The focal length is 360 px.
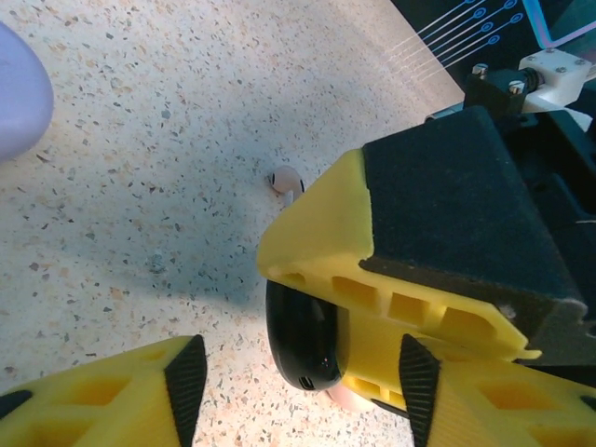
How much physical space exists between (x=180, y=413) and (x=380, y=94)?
36.4cm

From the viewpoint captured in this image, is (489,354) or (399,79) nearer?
(489,354)

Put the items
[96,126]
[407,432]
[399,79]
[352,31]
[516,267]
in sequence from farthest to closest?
[399,79] → [352,31] → [407,432] → [96,126] → [516,267]

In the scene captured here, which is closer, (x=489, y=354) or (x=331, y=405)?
(x=489, y=354)

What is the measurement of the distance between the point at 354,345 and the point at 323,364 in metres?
0.018

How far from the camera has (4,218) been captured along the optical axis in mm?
111

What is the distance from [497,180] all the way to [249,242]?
12.8cm

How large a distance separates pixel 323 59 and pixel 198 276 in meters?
0.227

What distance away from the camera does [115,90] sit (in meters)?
0.152

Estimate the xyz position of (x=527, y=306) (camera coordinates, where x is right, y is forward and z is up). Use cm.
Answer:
(3.9, 6.1, -1.4)

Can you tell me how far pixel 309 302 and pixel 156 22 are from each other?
6.48 inches

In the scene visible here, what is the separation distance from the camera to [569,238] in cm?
7.0

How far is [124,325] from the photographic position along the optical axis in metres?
0.128

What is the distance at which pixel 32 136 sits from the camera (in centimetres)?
10.9

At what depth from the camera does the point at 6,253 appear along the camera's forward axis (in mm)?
109

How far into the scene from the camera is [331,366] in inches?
3.93

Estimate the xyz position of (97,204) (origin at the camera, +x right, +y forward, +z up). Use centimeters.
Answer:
(-7.4, 13.3, 0.7)

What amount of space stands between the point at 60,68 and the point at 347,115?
0.218 metres

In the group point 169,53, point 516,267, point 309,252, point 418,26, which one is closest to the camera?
point 516,267

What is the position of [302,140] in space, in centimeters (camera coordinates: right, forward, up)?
(0.3, 24.5, 5.6)

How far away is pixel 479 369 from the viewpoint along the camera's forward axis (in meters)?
0.069

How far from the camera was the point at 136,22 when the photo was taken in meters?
0.170

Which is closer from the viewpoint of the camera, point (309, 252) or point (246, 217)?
point (309, 252)
